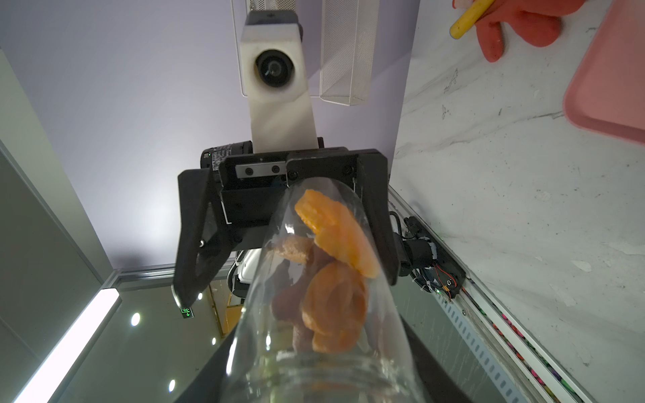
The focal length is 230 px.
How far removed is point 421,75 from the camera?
547 mm

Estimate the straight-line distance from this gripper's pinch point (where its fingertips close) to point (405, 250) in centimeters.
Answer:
47.5

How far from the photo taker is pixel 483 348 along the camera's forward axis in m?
0.409

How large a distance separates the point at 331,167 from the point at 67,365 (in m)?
0.794

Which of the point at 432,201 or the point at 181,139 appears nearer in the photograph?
the point at 432,201

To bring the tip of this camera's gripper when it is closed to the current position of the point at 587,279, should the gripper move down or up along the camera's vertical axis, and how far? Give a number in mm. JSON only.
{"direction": "down", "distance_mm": 39}

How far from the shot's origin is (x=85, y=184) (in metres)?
0.636

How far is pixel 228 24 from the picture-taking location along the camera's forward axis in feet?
1.721

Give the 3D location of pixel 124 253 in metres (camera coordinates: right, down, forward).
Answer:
(-0.648, 0.176, 0.754)

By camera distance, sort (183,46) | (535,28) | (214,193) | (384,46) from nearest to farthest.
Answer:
(214,193) → (535,28) → (183,46) → (384,46)

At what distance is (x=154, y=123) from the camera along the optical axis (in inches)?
23.39

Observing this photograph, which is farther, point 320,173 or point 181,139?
point 181,139

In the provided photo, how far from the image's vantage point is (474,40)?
393 mm

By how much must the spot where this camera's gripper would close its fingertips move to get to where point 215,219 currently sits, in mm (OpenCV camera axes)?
(-71, -36, 58)

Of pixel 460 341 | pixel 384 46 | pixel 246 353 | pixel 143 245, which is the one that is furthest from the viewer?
pixel 143 245

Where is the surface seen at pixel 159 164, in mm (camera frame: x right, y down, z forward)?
(-453, -87, 644)

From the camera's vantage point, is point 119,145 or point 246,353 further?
point 119,145

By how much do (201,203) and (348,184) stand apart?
0.098 m

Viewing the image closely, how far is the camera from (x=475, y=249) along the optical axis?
418 mm

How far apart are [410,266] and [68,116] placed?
0.884 metres

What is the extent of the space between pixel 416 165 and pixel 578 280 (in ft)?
1.198

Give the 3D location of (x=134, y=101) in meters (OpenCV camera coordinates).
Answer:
(-0.461, -0.222, 0.565)

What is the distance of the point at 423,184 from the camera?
56.5cm

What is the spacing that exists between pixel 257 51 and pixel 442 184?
0.483m

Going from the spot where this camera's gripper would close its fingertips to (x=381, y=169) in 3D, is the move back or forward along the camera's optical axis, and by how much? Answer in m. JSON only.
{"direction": "forward", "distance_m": 0.055}

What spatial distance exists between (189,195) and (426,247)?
1.705 ft

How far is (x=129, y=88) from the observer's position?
551 millimetres
